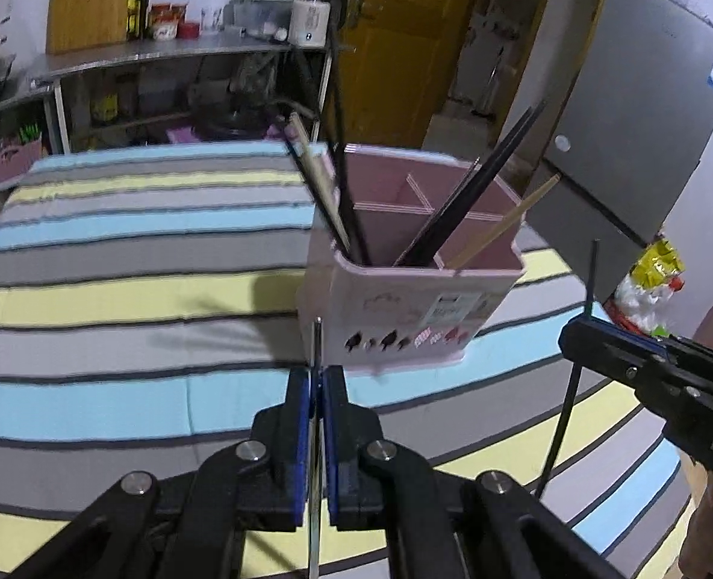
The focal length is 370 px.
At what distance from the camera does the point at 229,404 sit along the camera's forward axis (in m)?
0.240

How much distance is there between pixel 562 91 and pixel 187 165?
2.901 metres

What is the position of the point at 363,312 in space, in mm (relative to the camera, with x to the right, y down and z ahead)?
(5, 15, 240)

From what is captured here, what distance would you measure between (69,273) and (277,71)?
1593 mm

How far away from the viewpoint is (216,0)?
3.676 feet

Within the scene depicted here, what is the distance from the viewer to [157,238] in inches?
12.76

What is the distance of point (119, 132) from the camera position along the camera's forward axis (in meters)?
1.193

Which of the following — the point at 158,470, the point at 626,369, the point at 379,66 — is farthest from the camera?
the point at 379,66

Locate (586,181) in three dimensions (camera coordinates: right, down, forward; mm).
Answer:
(777, -347, 1025)

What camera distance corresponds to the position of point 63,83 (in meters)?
0.837

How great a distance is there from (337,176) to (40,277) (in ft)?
0.955

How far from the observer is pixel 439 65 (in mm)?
1786

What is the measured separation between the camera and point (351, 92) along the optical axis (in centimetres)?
154.8

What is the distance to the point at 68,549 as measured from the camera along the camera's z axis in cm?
3.8

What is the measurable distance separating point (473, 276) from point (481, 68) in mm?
4007

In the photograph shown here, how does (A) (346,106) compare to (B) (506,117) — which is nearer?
(A) (346,106)

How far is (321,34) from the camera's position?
113.7cm

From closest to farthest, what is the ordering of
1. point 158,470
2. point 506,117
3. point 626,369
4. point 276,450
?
point 276,450
point 626,369
point 158,470
point 506,117

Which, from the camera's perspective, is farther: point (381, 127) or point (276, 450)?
point (381, 127)

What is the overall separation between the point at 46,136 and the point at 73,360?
1.052m

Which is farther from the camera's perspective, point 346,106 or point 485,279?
point 346,106

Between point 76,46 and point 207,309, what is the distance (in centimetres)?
138.3

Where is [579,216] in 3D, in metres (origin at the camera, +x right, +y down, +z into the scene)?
(0.764, -0.238, 1.078)
